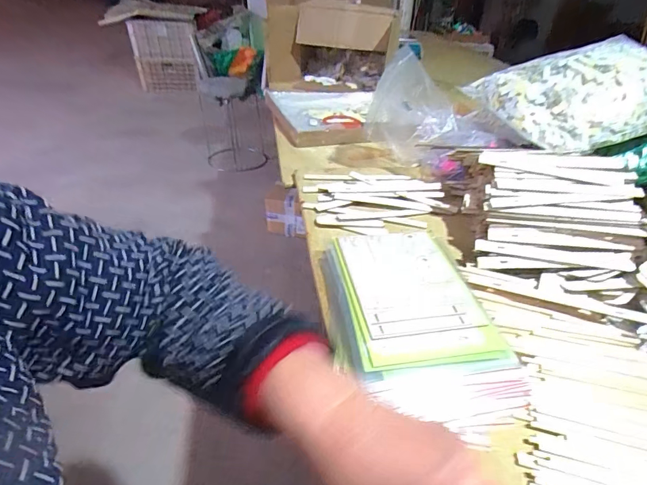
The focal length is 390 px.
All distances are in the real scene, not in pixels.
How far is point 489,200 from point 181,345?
0.410 m

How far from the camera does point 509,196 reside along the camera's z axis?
50.5 cm

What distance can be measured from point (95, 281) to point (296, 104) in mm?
869

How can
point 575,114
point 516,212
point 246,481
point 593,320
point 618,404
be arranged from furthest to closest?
point 246,481 → point 575,114 → point 516,212 → point 593,320 → point 618,404

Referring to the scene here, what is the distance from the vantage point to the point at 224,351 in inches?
10.47

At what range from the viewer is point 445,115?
0.647 metres

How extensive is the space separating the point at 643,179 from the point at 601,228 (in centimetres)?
29.5

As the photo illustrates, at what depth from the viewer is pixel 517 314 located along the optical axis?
1.384ft

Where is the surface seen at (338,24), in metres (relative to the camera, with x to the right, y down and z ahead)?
(0.048, -0.623, 1.131)

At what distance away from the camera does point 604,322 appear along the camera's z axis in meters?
0.405

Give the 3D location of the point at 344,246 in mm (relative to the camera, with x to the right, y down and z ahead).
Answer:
(29, 5, 497)

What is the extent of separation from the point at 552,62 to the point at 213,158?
1.955 metres

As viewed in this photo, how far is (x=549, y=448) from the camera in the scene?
0.309 m

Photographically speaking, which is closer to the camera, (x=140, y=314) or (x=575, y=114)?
(x=140, y=314)

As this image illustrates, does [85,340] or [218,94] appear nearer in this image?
[85,340]

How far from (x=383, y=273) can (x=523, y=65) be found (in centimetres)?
53.1

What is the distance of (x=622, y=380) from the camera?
35.5cm

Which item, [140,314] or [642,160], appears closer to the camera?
[140,314]

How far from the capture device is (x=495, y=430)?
12.79 inches

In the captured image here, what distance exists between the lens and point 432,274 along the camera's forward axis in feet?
1.502

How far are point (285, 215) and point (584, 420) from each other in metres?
1.428

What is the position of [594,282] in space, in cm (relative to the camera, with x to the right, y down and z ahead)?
(33.8, 5.0, 44.6)

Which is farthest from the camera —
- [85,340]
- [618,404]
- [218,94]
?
[218,94]
